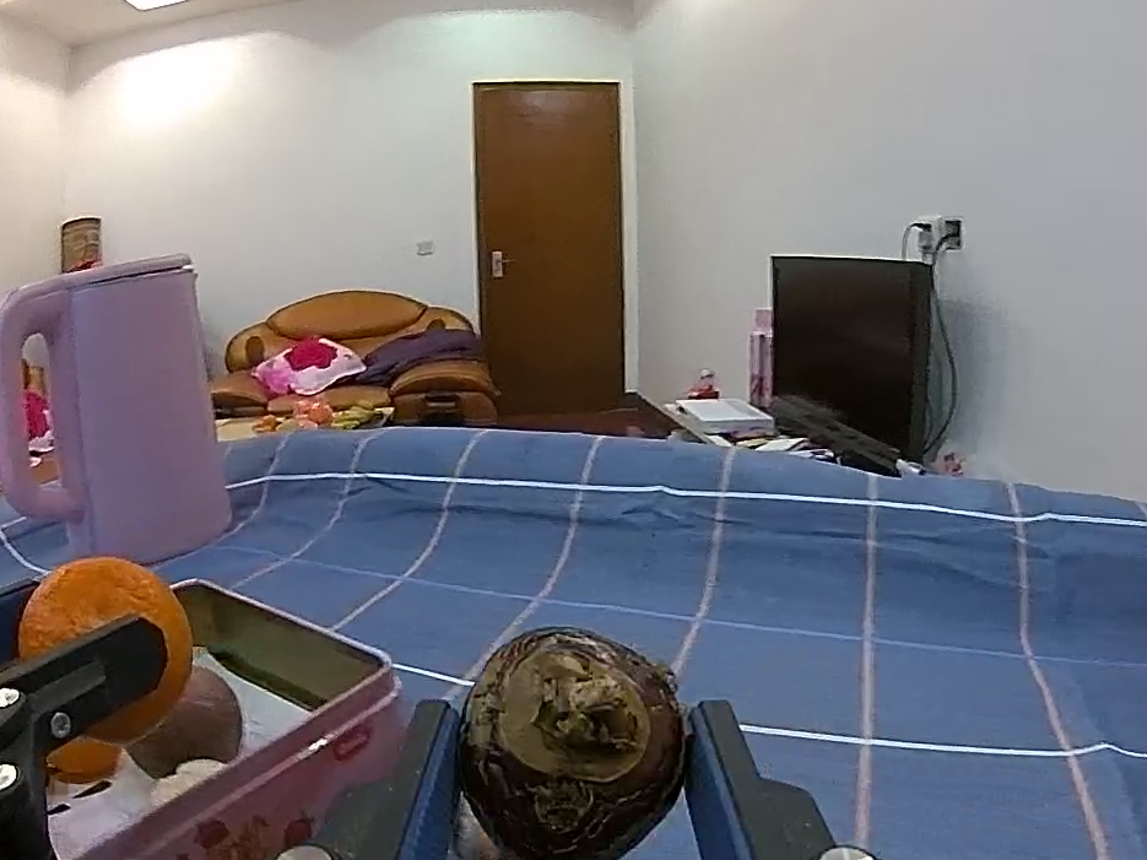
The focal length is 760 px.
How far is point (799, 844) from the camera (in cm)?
8.2
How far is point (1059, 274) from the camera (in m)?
1.142
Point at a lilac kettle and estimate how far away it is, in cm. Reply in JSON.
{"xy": [139, 492], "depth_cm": 47.1}
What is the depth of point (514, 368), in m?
4.446
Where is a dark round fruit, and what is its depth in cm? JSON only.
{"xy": [574, 746], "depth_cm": 10.7}
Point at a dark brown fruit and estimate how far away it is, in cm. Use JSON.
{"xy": [206, 719], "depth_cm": 24.3}
